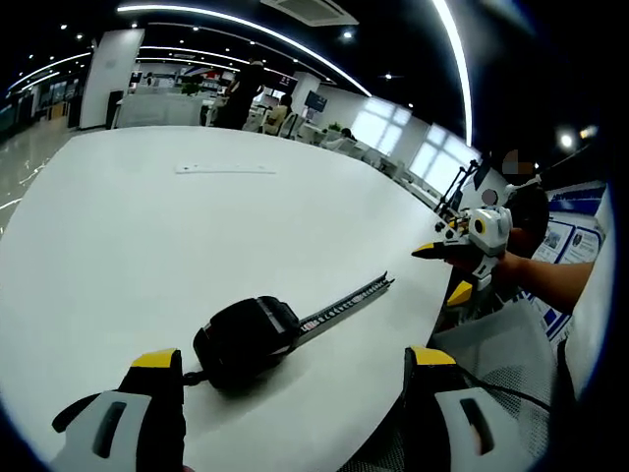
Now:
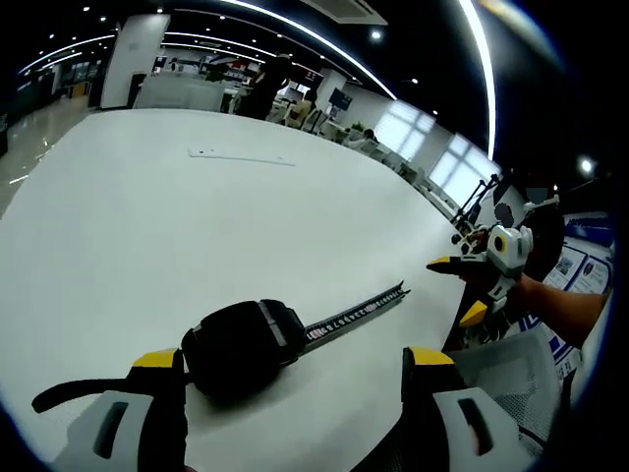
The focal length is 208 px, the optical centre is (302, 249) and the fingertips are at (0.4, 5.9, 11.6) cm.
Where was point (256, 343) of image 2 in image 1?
[259, 336]
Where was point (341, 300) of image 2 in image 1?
[329, 294]
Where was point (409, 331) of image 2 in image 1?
[397, 318]
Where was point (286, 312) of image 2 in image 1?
[281, 306]
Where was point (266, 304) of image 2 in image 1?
[263, 300]
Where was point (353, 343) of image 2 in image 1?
[343, 333]
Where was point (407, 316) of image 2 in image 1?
[394, 303]
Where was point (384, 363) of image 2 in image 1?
[375, 349]
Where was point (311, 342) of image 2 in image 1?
[305, 334]
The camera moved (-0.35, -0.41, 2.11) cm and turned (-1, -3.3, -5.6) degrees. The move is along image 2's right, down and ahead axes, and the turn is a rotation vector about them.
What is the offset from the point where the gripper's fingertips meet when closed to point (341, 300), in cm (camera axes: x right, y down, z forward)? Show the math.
Same point in image 1: (329, 294)
Lens distortion: small
With the camera's turn undone = (329, 294) rotated by (1, 3.3, 5.6) degrees = (337, 294)
Shift in y = 294 - 300 = -6 px, too small to triangulate
Depth by eye ≈ 26.4 cm
Right of the camera ≈ 5.2 cm
Down from the camera ≈ 6.7 cm
From the fingertips = (right, down, depth) - fingertips = (5.2, 6.7, 26.4) - (0.4, 5.9, 11.6) = (4.8, 0.8, 14.8) cm
Would the fingertips close on that exact spot? no
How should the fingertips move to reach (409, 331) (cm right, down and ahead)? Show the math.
Same point in image 1: (397, 318)
Lens distortion: too large to triangulate
Depth by eye ≈ 27.1 cm
Right of the camera ≈ 16.5 cm
Down from the camera ≈ 12.6 cm
From the fingertips = (right, down, depth) - fingertips = (16.5, 12.6, 27.1) - (0.4, 5.9, 11.6) = (16.1, 6.7, 15.5) cm
Would the fingertips close on that exact spot? no
